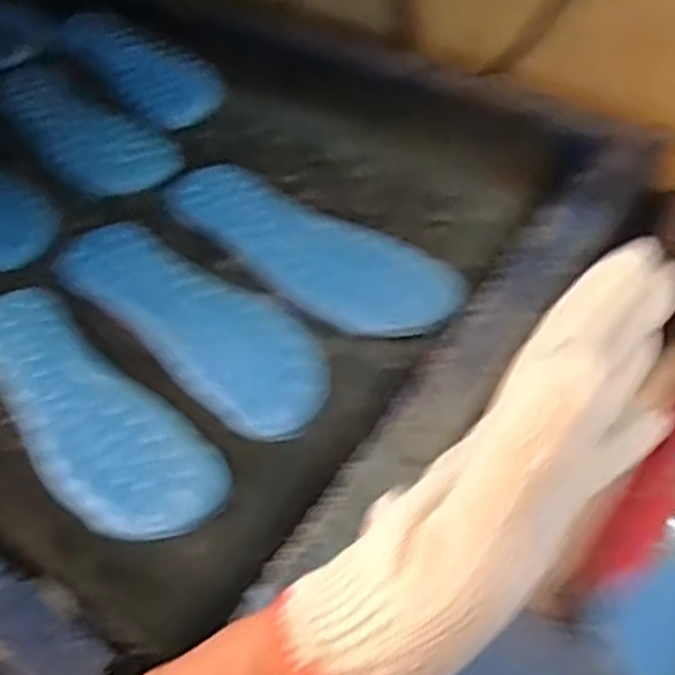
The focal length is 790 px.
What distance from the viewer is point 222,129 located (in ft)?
2.382

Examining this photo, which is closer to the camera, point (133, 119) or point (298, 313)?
point (298, 313)

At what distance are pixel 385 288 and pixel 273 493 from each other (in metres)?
0.176

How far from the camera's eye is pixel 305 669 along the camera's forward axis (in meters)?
0.241

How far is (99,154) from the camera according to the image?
692mm

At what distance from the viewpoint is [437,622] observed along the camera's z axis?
0.217 metres

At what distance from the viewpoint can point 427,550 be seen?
22.3 centimetres

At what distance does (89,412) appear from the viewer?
0.521 meters

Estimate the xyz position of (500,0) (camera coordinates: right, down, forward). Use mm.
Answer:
(137, -284, 702)

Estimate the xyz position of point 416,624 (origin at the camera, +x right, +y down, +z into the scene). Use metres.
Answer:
(0.022, 0.080, 0.219)

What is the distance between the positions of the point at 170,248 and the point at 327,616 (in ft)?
1.399

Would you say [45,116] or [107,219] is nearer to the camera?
[107,219]

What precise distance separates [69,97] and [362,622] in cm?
65.1

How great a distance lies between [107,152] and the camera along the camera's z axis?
27.45 inches

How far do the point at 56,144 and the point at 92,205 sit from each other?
101 millimetres

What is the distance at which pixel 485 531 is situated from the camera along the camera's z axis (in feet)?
0.694

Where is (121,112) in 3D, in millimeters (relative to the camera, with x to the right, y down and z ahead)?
(-198, -205, 728)

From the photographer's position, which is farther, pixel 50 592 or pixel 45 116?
pixel 45 116

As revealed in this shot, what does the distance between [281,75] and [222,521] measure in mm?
444

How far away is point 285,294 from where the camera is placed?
0.578 metres

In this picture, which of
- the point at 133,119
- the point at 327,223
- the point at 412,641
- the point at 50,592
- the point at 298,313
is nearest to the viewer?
the point at 412,641

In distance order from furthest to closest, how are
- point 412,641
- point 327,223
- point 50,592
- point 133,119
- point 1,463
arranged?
point 133,119
point 327,223
point 1,463
point 50,592
point 412,641

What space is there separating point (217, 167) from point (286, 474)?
0.966 feet
